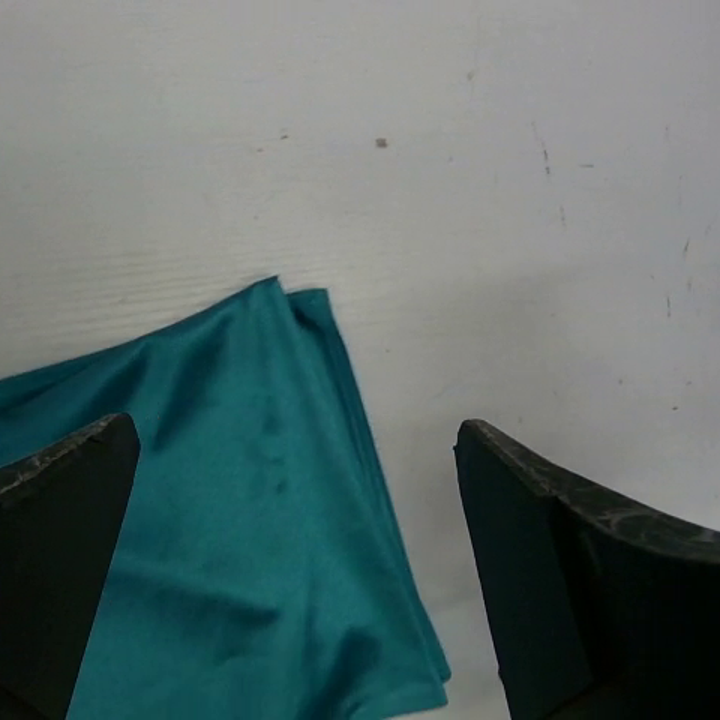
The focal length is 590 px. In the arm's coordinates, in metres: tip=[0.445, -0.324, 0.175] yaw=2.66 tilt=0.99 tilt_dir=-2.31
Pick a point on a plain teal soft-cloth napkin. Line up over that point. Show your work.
Plain teal soft-cloth napkin: pixel (260, 599)
Going straight down, the gripper lands at: (194, 414)
Offset right in the picture ≈ 0.034 m
Offset up in the picture ≈ -0.094 m
Picture right, in the arm's axes = (cos(yaw), sin(yaw)) = (cos(2.66), sin(2.66)) = (-0.886, 0.463)
Picture up, in the arm's axes = (-sin(yaw), cos(yaw)) = (-0.463, -0.886)
Move = offset right × picture right + offset up × picture up = 0.034 × (-0.886, 0.463) + (-0.094) × (-0.463, -0.886) = (0.013, 0.099) m
Target = tip + move = (0.445, -0.324) + (0.013, 0.099) = (0.458, -0.225) m
Distance to move = √(0.013² + 0.099²) = 0.100 m
Lined up to begin with (within 0.02 m)? 0.100 ≥ 0.02, so no
